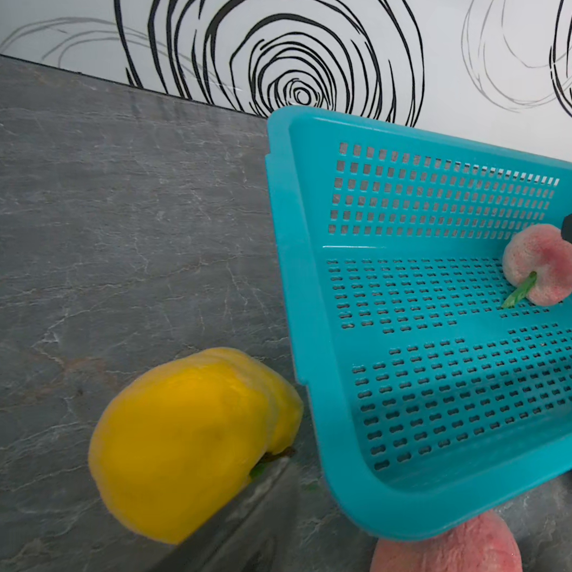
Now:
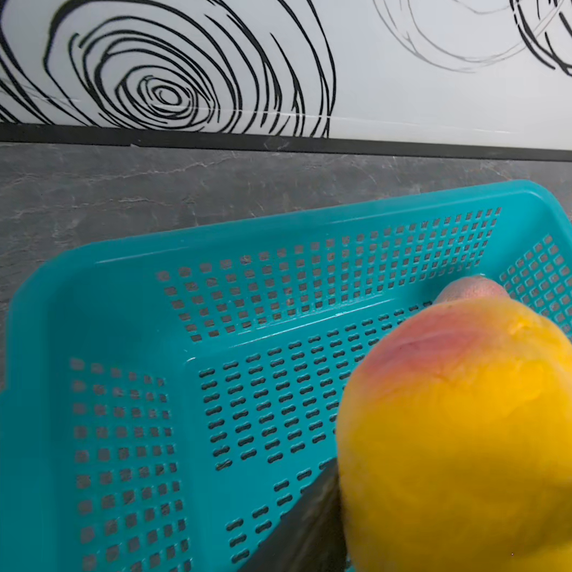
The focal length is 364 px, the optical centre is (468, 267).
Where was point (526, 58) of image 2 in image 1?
[555, 106]
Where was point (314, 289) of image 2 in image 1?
[429, 210]
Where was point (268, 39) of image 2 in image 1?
[385, 64]
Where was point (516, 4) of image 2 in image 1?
[553, 64]
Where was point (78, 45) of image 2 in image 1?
[260, 48]
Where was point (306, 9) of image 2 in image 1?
[416, 46]
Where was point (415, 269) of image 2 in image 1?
[495, 219]
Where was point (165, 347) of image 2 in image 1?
[323, 226]
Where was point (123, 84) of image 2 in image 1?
[276, 82]
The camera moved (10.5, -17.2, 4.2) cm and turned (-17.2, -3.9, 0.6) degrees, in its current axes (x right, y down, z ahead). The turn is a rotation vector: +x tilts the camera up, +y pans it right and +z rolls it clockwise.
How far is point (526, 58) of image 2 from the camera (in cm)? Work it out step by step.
Match in image 1: (555, 106)
Lens distortion: small, but non-square pixels can throw off triangulation
Estimated depth ≈ 43.2 cm
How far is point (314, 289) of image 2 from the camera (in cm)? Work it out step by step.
Match in image 1: (429, 210)
Lens distortion: small
Corrected for the turn = (429, 210) rotated by (17.2, 3.9, -0.6) degrees = (450, 90)
Shift in y = 90 - 289 = -199 px
Pixels from centre = 90 - 267 = -177 px
Depth = (focal length × move down - pixels from centre × move ahead) / shift = (364 × (-17.2) - (-177) × 4.2) / (-199) = (-6260.8 - (-743.4)) / (-199) = -5517.4 / (-199) = 27.7 cm
